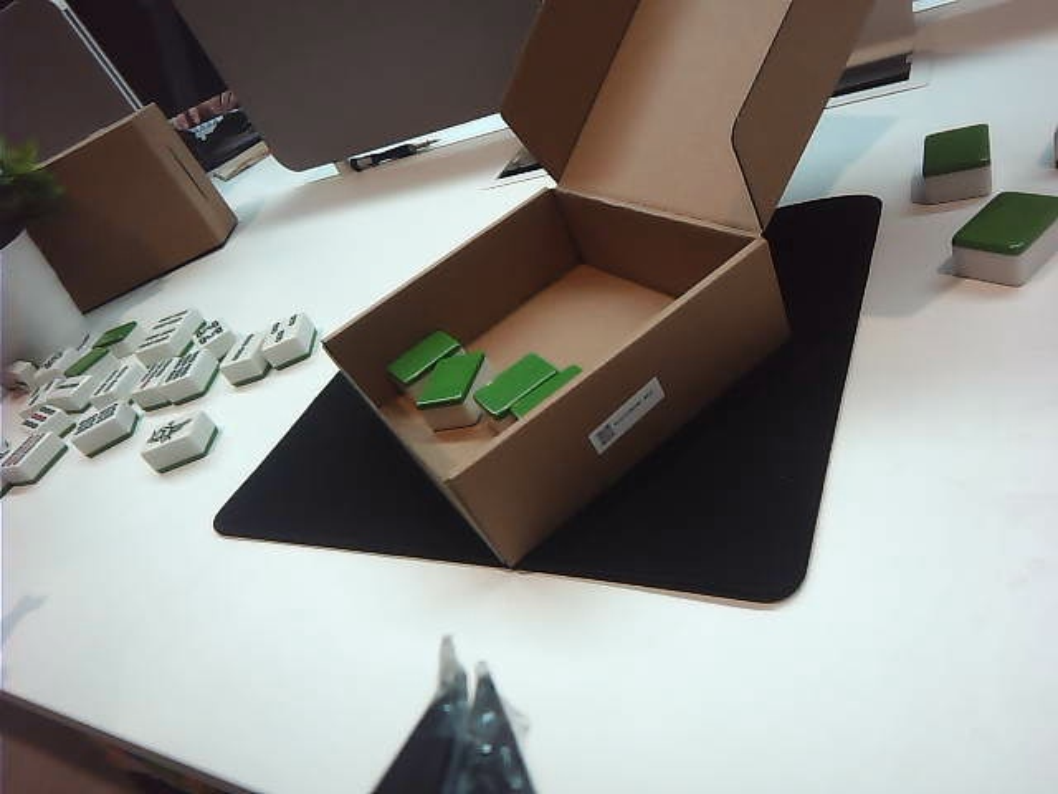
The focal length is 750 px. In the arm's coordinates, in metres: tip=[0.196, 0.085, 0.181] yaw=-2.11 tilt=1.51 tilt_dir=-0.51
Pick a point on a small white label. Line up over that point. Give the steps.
Small white label: pixel (627, 416)
Where the gripper would land: below the image
Error right in the image ≈ -0.006 m
Error up in the image ≈ 0.216 m
Image right, in the arm's axes = (cos(yaw), sin(yaw)) = (cos(-2.11), sin(-2.11)) = (-0.513, -0.858)
Image up, in the arm's axes = (-sin(yaw), cos(yaw)) = (0.858, -0.513)
Move = error right × image right + error up × image up = -0.006 × (-0.513, -0.858) + 0.216 × (0.858, -0.513) = (0.188, -0.106) m
Goal = tip + move = (0.196, 0.085) + (0.188, -0.106) = (0.384, -0.021) m
Length of the move = √(0.188² + (-0.106)²) = 0.216 m
Lined up before moving (within 0.02 m)? 0.216 ≥ 0.02, so no
